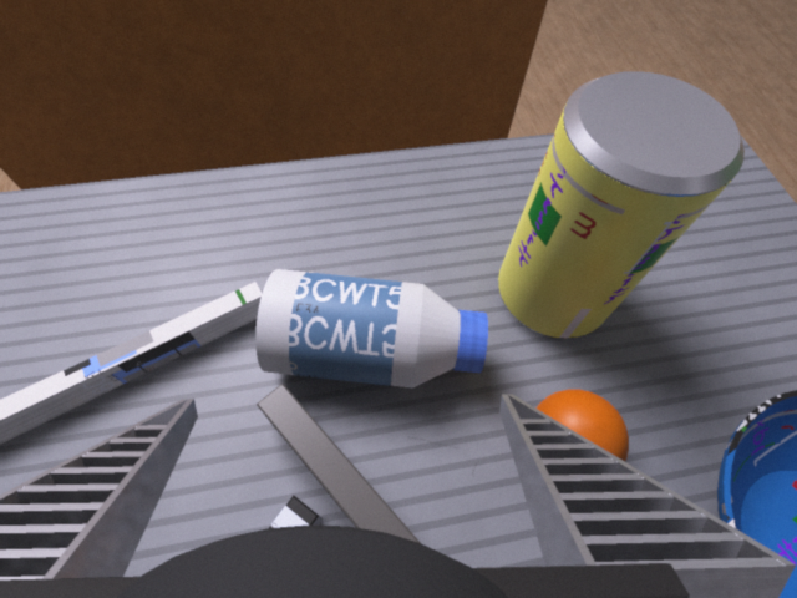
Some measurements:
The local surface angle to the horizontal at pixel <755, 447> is 47°.
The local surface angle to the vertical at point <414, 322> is 77°.
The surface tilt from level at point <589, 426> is 7°.
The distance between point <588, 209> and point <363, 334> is 10 cm.
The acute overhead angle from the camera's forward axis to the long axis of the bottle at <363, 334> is 87°.
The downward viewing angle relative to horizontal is 60°.
